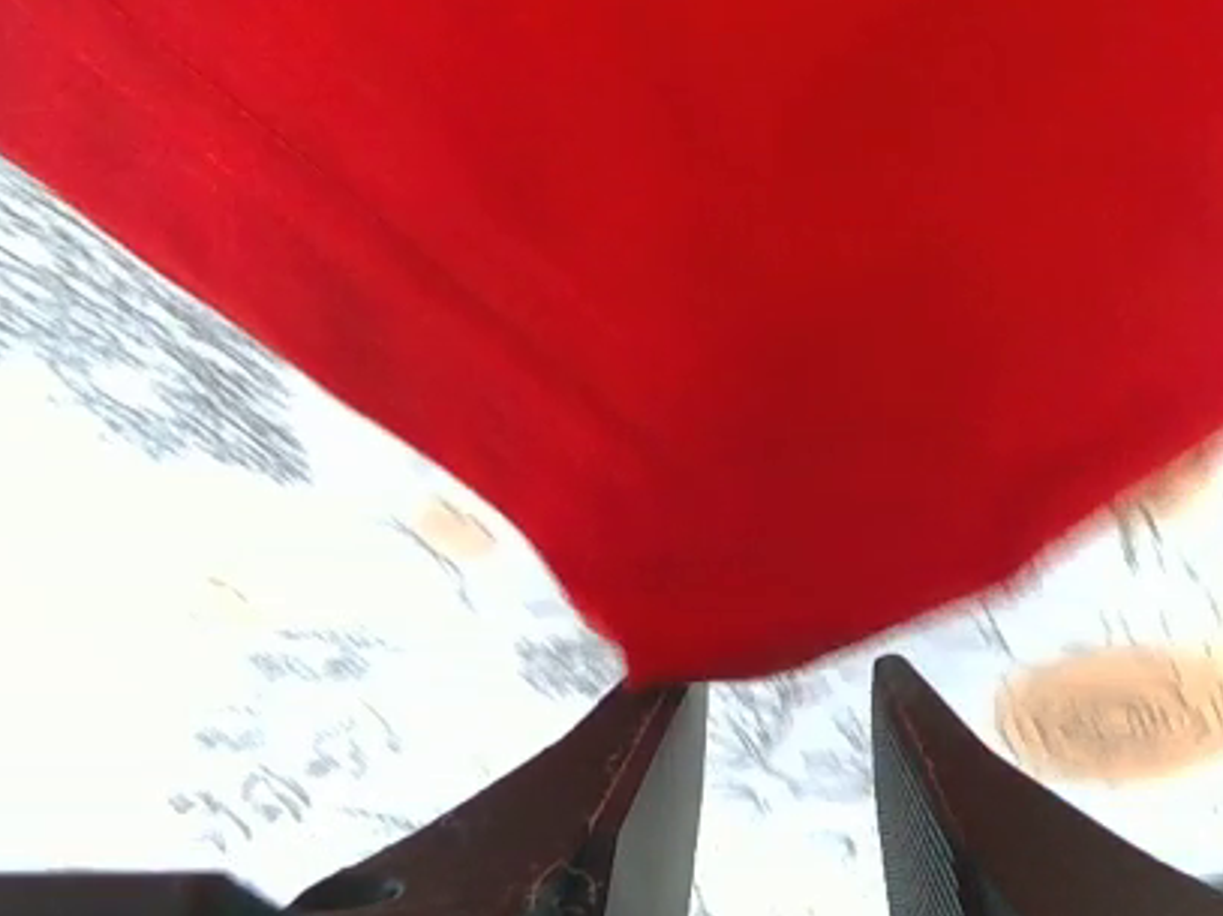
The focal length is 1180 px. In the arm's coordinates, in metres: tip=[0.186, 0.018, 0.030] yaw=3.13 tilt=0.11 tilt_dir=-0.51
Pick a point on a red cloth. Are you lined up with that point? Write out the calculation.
Red cloth: pixel (797, 184)
Spot straight below the gripper: (792, 574)
Error right in the picture ≈ -0.001 m
Error up in the picture ≈ 0.059 m
Picture right, in the arm's axes = (cos(yaw), sin(yaw)) = (cos(3.13), sin(3.13)) = (-1.000, 0.012)
Picture up, in the arm's axes = (-sin(yaw), cos(yaw)) = (-0.012, -1.000)
Move = error right × picture right + error up × picture up = -0.001 × (-1.000, 0.012) + 0.059 × (-0.012, -1.000) = (0.000, -0.059) m
Target = tip + move = (0.186, 0.018) + (0.000, -0.059) = (0.186, -0.041) m
Distance to move = √(0.000² + (-0.059)²) = 0.059 m
Lined up (within 0.02 m)? 0.059 ≥ 0.02, so no
